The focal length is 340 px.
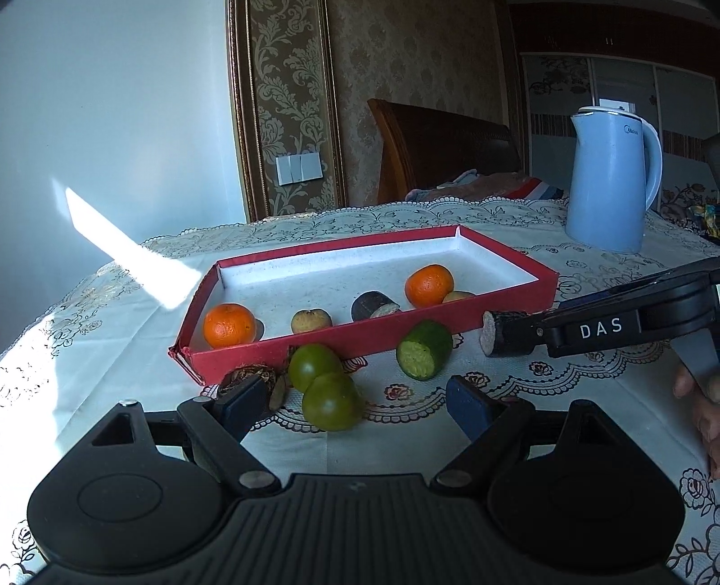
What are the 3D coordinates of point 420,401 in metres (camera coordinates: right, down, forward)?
(0.040, 0.063, 0.199)

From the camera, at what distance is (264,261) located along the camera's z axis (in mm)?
378

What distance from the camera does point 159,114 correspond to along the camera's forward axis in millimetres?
691

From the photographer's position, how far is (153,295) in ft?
1.260

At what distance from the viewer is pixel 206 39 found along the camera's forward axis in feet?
2.260

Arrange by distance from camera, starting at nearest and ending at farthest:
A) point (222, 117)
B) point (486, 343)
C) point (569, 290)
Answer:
point (486, 343) < point (569, 290) < point (222, 117)

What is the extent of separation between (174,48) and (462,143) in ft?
5.002

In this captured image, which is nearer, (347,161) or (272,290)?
(272,290)

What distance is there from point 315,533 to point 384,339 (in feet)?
0.643

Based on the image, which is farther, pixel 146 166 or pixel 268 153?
pixel 268 153

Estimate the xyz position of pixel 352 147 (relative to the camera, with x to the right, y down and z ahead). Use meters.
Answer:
(-0.015, -0.589, 1.217)

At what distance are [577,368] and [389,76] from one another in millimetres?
1497

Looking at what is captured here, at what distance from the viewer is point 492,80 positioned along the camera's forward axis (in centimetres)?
210.0

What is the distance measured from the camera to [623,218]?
0.391 m

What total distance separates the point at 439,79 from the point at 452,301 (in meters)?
1.864

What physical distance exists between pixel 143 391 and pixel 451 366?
0.754 ft

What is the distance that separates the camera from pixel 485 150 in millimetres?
1922

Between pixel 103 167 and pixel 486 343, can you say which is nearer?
pixel 486 343

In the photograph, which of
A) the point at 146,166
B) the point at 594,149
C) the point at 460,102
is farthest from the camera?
the point at 460,102

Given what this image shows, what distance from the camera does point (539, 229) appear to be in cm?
51.4

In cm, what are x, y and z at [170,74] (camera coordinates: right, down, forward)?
(-51.1, -61.8, 66.7)

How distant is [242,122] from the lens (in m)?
0.808

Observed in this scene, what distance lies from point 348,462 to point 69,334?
37.7 centimetres
